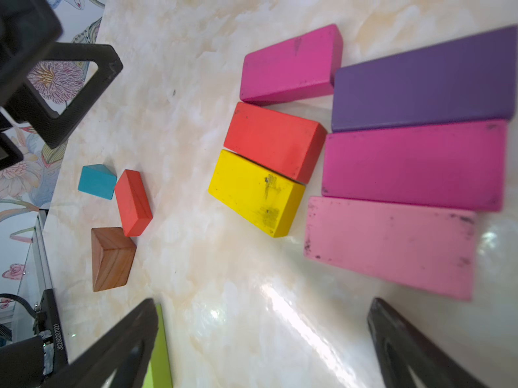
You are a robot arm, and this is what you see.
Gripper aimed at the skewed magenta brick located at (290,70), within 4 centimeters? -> no
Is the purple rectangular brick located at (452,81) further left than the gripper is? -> no
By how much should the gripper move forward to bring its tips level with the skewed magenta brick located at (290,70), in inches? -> 2.9 inches
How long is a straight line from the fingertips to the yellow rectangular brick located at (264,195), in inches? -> 2.2 inches
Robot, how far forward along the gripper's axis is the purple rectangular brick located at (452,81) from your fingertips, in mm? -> 26 millimeters
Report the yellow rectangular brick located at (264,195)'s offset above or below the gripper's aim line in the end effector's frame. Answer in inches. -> up by 1.2 inches
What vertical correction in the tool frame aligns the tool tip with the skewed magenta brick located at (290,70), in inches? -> up by 3.5 inches
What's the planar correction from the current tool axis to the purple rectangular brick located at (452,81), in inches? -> right by 2.7 inches, up by 3.3 inches
